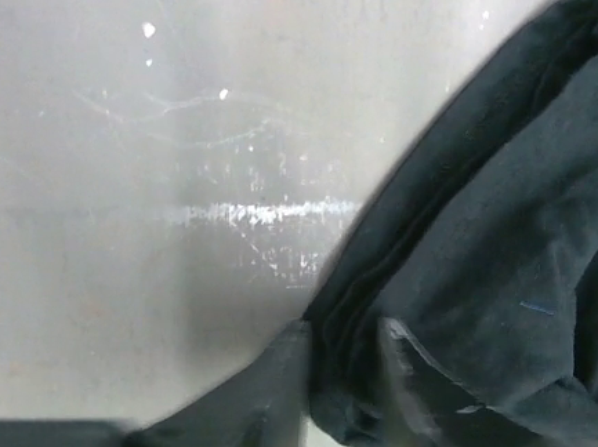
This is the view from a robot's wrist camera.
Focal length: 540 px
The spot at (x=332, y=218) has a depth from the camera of 15.3 centimeters.
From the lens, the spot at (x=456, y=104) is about 16.2 centimeters away.
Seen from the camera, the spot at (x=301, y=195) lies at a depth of 14.8 centimeters.
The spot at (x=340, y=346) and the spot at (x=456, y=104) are 8.0 centimeters apart.
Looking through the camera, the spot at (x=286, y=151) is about 14.5 centimeters away.
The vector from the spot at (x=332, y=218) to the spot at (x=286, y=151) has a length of 2.3 centimeters.
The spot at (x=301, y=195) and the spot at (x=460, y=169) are 5.0 centimeters apart.
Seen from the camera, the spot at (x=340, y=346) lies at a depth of 14.8 centimeters.
